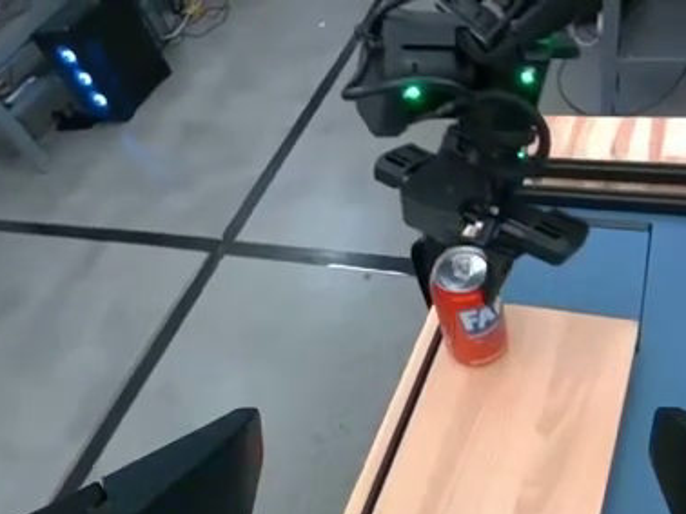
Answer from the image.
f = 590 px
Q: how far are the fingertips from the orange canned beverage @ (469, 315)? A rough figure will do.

17 inches

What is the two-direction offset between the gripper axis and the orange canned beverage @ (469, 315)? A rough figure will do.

right 2 inches and down 5 inches

